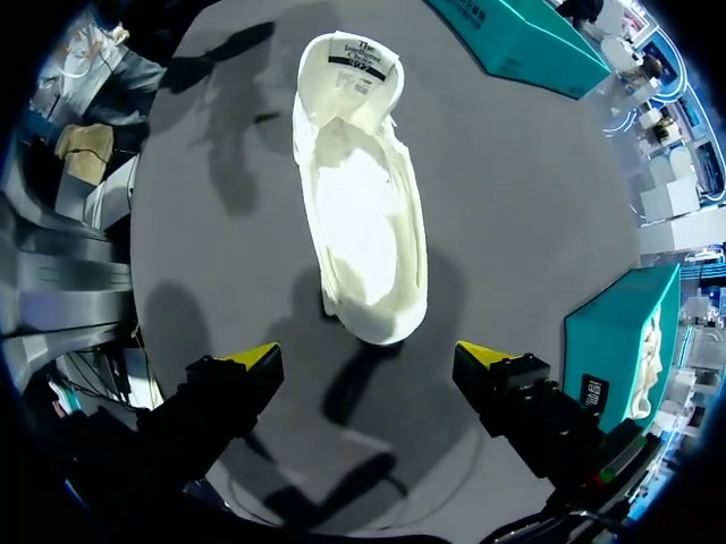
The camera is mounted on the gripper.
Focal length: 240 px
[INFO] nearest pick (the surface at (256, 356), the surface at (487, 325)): The surface at (256, 356).
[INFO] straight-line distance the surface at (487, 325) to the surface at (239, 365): 25.8 cm.
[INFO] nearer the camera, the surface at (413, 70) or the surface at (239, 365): The surface at (239, 365).
